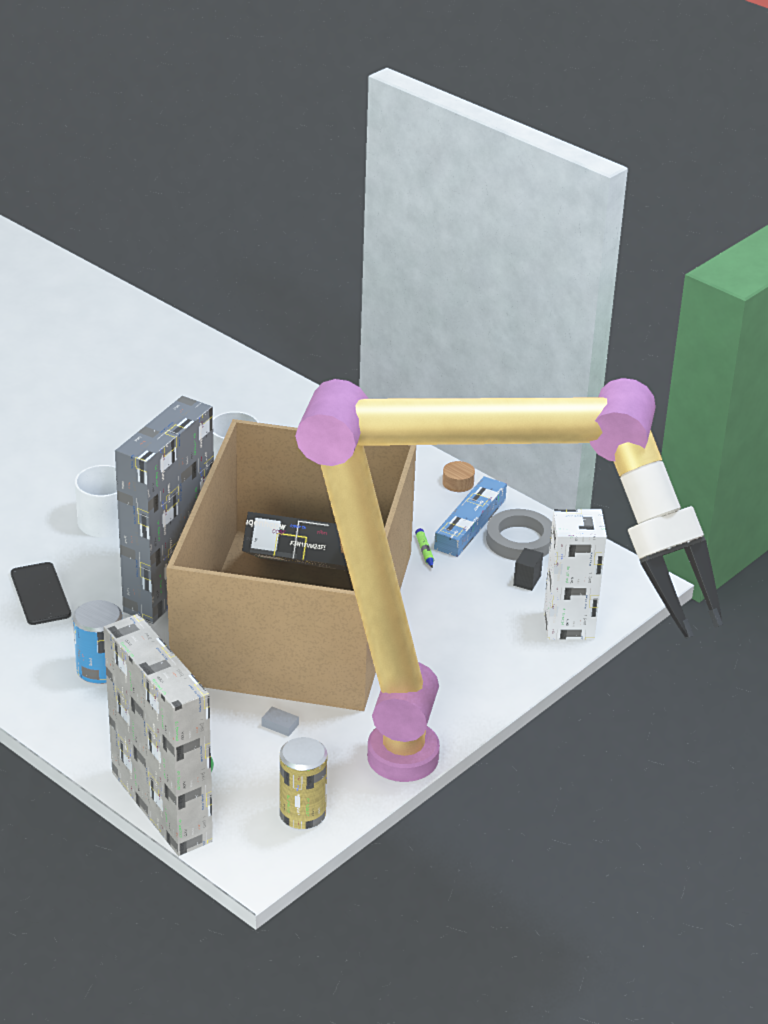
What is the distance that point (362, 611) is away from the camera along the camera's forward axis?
2.953 m

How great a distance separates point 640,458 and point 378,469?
0.666 metres

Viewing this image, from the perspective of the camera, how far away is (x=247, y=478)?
11.453ft

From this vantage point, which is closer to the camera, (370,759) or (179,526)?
(370,759)

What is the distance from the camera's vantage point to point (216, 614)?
3.153m

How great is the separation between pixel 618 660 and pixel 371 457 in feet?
4.839

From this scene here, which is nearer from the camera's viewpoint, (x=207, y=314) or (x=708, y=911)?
(x=708, y=911)

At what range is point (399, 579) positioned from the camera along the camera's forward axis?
3418 mm

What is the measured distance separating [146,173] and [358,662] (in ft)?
11.962

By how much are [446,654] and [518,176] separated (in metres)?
1.560

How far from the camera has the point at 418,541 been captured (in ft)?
11.615

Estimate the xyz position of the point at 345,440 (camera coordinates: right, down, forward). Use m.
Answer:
(-0.050, -0.092, 2.767)

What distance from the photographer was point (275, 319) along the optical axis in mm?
5848

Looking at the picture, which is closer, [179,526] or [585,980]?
[179,526]

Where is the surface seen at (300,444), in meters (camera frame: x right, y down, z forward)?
(-0.109, -0.088, 2.787)

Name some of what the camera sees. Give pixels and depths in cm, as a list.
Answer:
- box (159, 733): 286.6 cm
- mug (97, 501): 349.3 cm

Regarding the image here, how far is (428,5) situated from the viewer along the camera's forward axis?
760.6 cm

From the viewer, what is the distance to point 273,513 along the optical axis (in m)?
3.523
